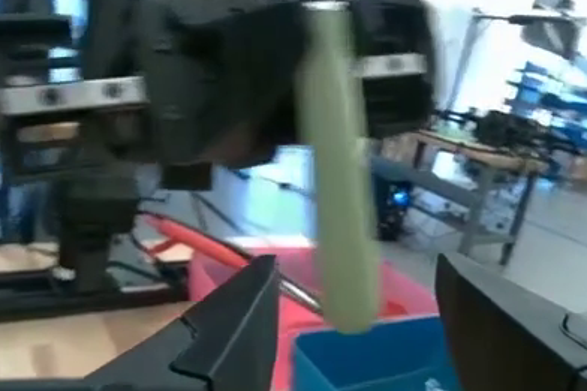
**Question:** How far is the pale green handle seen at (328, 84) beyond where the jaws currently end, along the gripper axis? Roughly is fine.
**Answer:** 4 cm

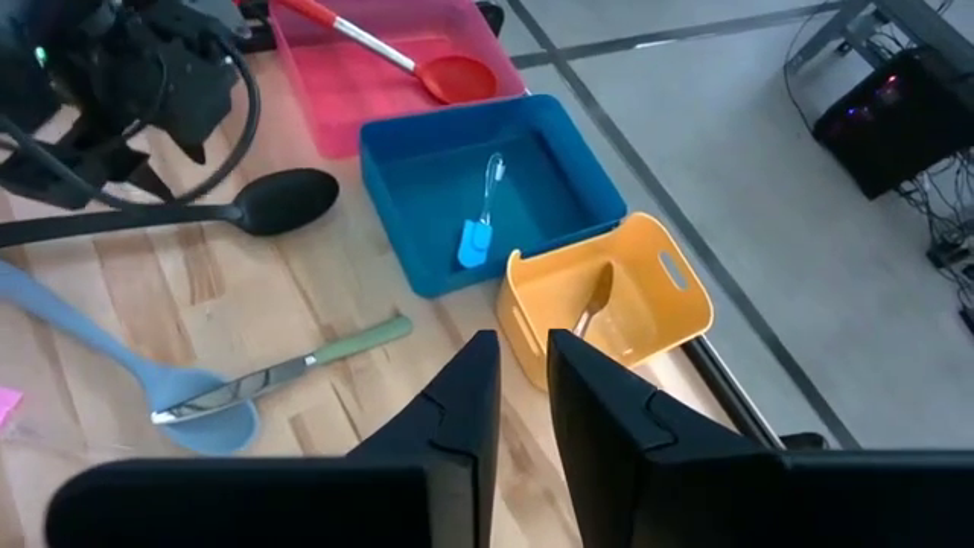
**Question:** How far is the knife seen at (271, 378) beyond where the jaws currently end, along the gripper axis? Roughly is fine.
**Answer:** 26 cm

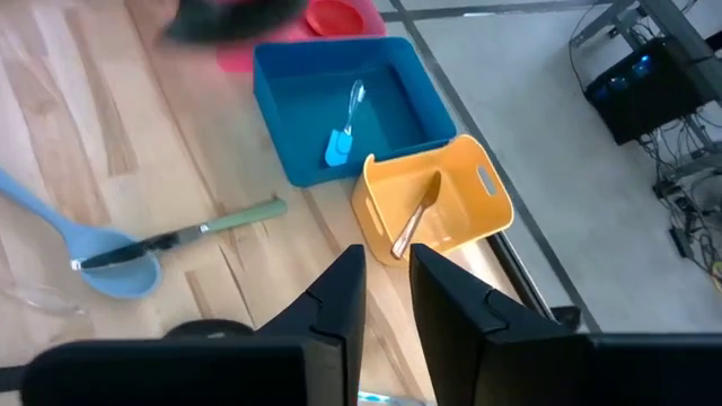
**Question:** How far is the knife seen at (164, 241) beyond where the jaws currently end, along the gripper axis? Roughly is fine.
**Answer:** 24 cm

